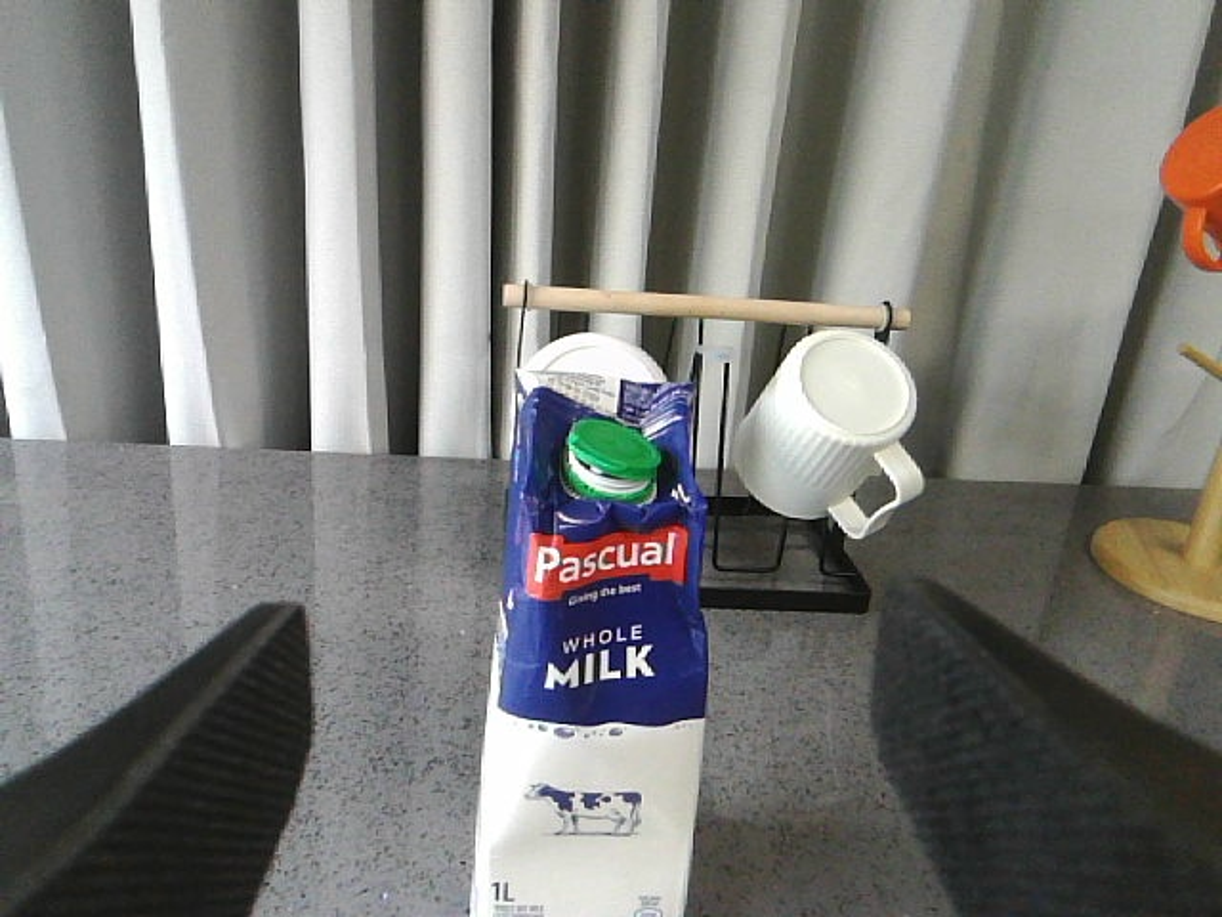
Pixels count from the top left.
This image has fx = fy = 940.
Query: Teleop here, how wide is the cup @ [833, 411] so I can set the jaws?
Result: 10.1 centimetres
